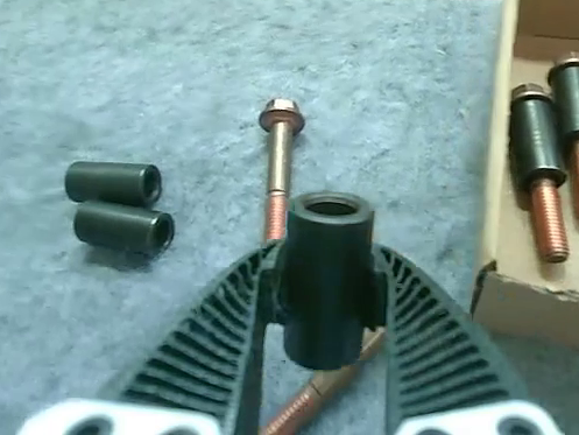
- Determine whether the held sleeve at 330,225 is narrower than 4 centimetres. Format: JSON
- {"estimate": true}
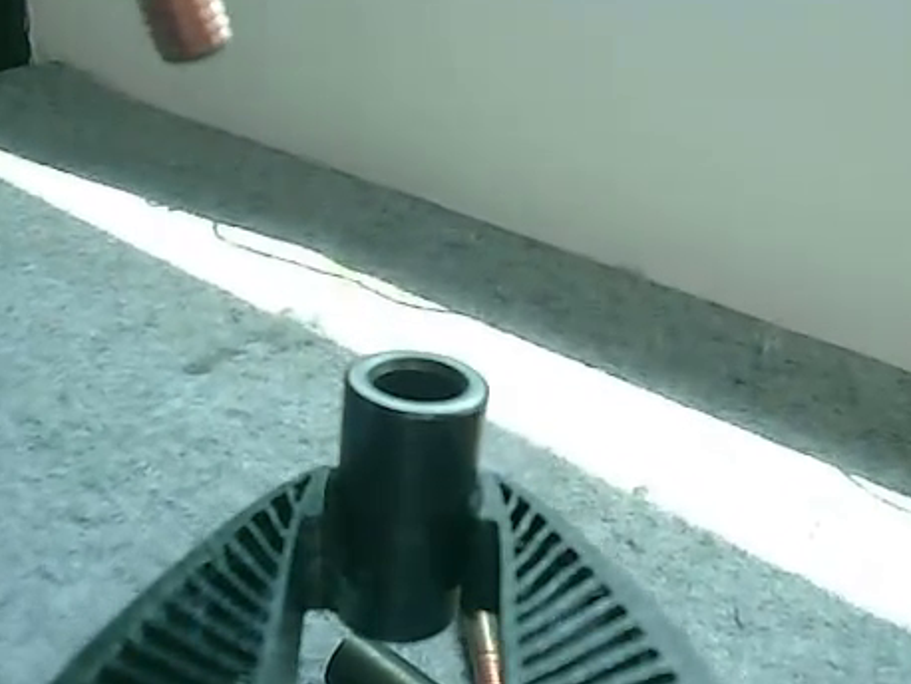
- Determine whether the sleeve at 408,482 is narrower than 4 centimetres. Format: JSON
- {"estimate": true}
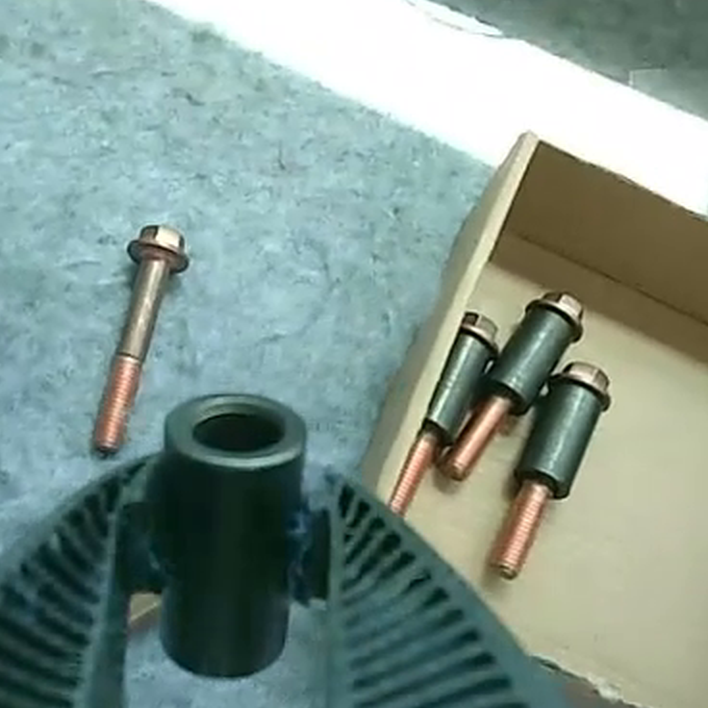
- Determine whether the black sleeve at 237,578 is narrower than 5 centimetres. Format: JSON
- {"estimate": true}
